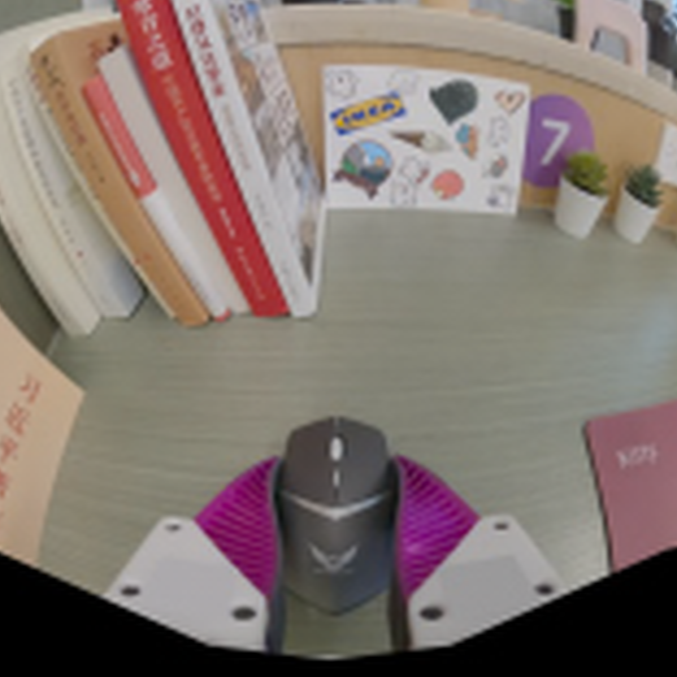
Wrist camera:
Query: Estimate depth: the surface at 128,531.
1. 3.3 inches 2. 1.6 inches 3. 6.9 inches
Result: 3
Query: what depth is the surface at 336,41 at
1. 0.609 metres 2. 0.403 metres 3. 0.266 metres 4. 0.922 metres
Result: 3
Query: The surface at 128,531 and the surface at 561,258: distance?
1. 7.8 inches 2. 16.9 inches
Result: 2
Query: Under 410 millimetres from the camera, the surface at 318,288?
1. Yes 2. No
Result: 1
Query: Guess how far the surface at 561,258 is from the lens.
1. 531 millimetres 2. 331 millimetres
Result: 2
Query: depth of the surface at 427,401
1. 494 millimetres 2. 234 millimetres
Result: 2
